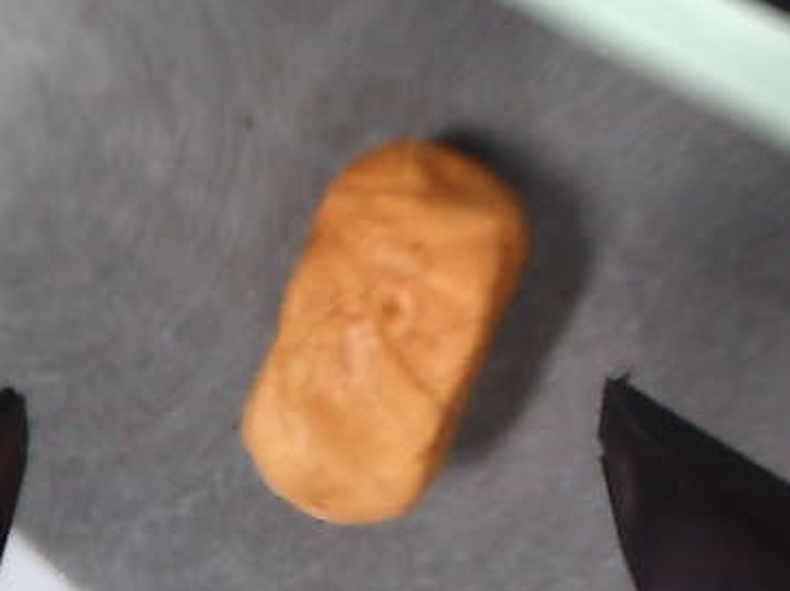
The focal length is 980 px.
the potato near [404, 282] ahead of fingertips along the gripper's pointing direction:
0.09m
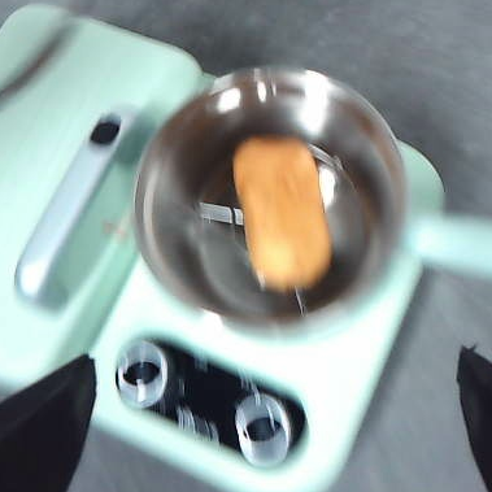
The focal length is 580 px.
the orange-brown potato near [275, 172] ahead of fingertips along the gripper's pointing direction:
0.21m
